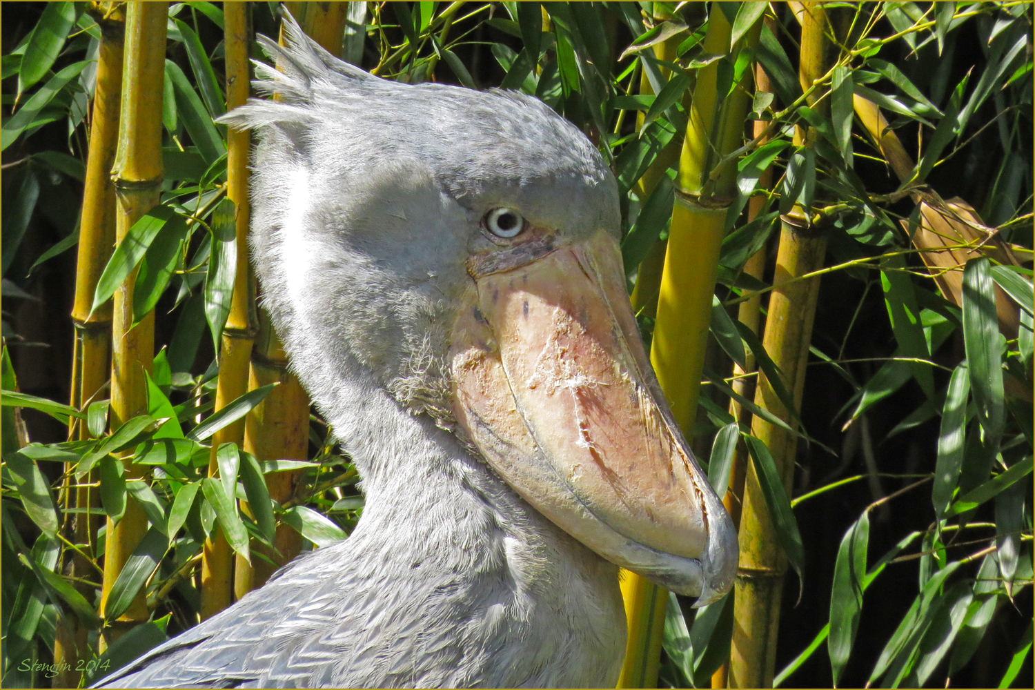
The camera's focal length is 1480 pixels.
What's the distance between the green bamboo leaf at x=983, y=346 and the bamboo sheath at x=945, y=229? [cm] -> 12.7 cm
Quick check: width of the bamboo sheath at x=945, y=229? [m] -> 0.057 m
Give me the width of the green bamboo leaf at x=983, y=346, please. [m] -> 0.024 m
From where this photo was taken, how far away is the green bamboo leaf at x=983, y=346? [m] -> 1.148 m
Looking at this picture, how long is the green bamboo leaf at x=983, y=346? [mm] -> 143 mm
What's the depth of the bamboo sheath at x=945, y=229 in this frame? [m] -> 1.230 m
